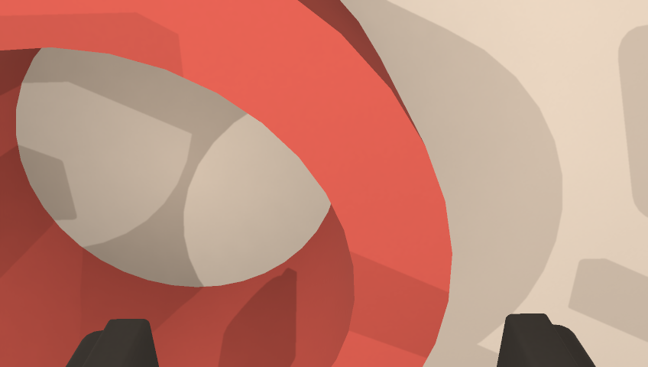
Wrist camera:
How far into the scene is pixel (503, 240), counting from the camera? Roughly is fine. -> 130 mm.
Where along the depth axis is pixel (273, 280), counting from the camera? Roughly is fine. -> 128 mm.
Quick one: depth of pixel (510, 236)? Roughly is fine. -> 130 mm.
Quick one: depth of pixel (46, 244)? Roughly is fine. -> 119 mm.
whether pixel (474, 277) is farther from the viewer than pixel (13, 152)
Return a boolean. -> True
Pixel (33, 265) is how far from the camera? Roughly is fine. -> 112 mm.
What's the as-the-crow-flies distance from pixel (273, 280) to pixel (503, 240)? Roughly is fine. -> 62 mm.
